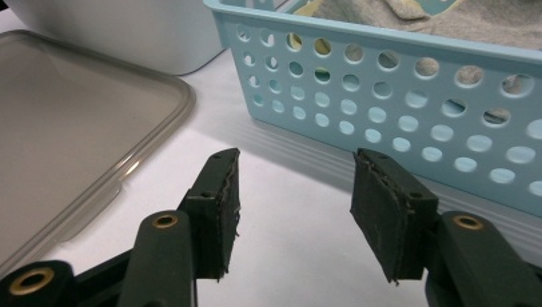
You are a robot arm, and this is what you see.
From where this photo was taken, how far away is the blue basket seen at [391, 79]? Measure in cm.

Around 12.6 centimetres.

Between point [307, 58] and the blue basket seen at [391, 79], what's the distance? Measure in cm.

Around 4.1 centimetres.

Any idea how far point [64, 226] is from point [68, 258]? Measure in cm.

Around 2.1 centimetres.

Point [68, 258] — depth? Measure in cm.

Around 15.2 centimetres.

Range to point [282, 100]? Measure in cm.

Around 17.5 centimetres.

